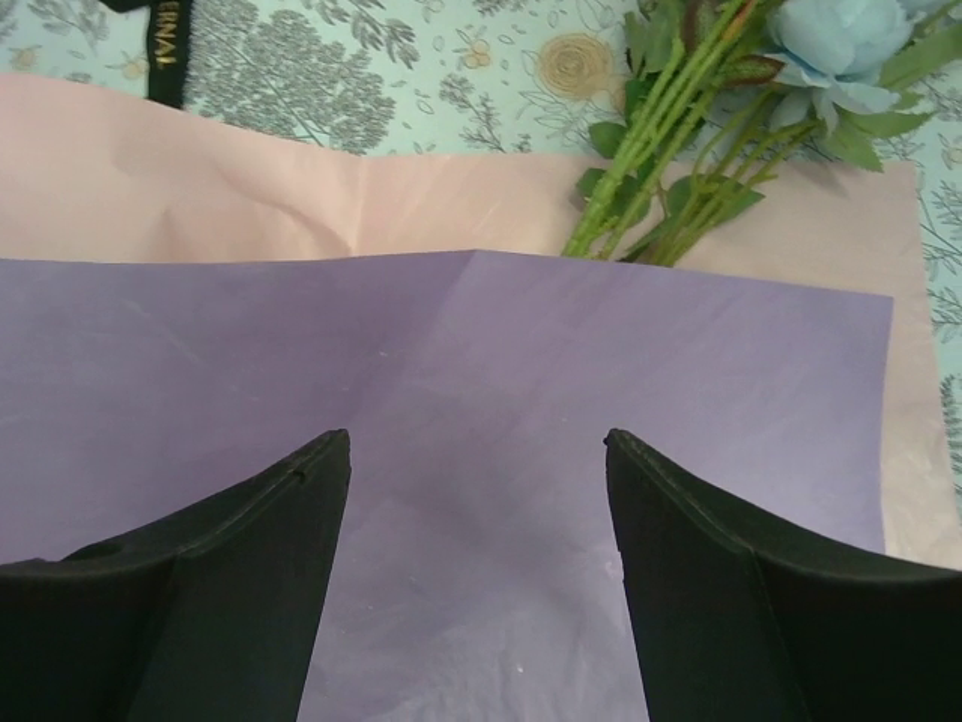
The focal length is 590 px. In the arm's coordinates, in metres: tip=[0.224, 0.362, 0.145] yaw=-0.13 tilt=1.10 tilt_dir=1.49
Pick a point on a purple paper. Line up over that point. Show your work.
Purple paper: at (483, 600)
Going straight down, the gripper lands at: (503, 470)
Gap right in the picture: about -0.009 m
Gap up in the picture: about -0.057 m
Picture right, in the arm's axes = (cos(yaw), sin(yaw)) = (cos(-0.13), sin(-0.13)) = (0.992, -0.130)
Picture up, in the arm's axes = (-sin(yaw), cos(yaw)) = (0.130, 0.992)
Move = gap right * picture right + gap up * picture up = -0.009 * (0.992, -0.130) + (-0.057) * (0.130, 0.992) = (-0.016, -0.055) m
Target = tip + move = (0.224, 0.362) + (-0.016, -0.055) = (0.208, 0.307) m
Distance to move = sqrt((-0.016)^2 + (-0.055)^2) = 0.057 m
Already lined up (within 0.02 m)? 0.057 >= 0.02, so no
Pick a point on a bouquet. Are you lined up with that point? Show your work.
Bouquet: at (819, 74)
Going straight down, the gripper lands at: (503, 470)
Gap right in the picture: about 0.130 m
Gap up in the picture: about 0.151 m
Picture right, in the arm's axes = (cos(yaw), sin(yaw)) = (cos(-0.13), sin(-0.13)) = (0.992, -0.130)
Picture up, in the arm's axes = (-sin(yaw), cos(yaw)) = (0.130, 0.992)
Move = gap right * picture right + gap up * picture up = 0.130 * (0.992, -0.130) + 0.151 * (0.130, 0.992) = (0.149, 0.133) m
Target = tip + move = (0.224, 0.362) + (0.149, 0.133) = (0.373, 0.495) m
Distance to move = sqrt(0.149^2 + 0.133^2) = 0.200 m
Lined up (within 0.02 m)? 0.200 >= 0.02, so no
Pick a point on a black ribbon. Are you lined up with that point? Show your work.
Black ribbon: at (169, 29)
Going straight down, the gripper lands at: (503, 470)
Gap right in the picture: about -0.188 m
Gap up in the picture: about 0.243 m
Picture right, in the arm's axes = (cos(yaw), sin(yaw)) = (cos(-0.13), sin(-0.13)) = (0.992, -0.130)
Picture up, in the arm's axes = (-sin(yaw), cos(yaw)) = (0.130, 0.992)
Move = gap right * picture right + gap up * picture up = -0.188 * (0.992, -0.130) + 0.243 * (0.130, 0.992) = (-0.155, 0.265) m
Target = tip + move = (0.224, 0.362) + (-0.155, 0.265) = (0.069, 0.627) m
Distance to move = sqrt((-0.155)^2 + 0.265^2) = 0.307 m
Lined up (within 0.02 m)? 0.307 >= 0.02, so no
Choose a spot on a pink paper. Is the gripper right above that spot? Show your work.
Pink paper: at (111, 176)
Going straight down, the gripper lands at: (503, 470)
Gap right in the picture: about -0.161 m
Gap up in the picture: about 0.117 m
Picture right, in the arm's axes = (cos(yaw), sin(yaw)) = (cos(-0.13), sin(-0.13)) = (0.992, -0.130)
Picture up, in the arm's axes = (-sin(yaw), cos(yaw)) = (0.130, 0.992)
Move = gap right * picture right + gap up * picture up = -0.161 * (0.992, -0.130) + 0.117 * (0.130, 0.992) = (-0.145, 0.137) m
Target = tip + move = (0.224, 0.362) + (-0.145, 0.137) = (0.079, 0.499) m
Distance to move = sqrt((-0.145)^2 + 0.137^2) = 0.199 m
Lined up (within 0.02 m)? 0.199 >= 0.02, so no
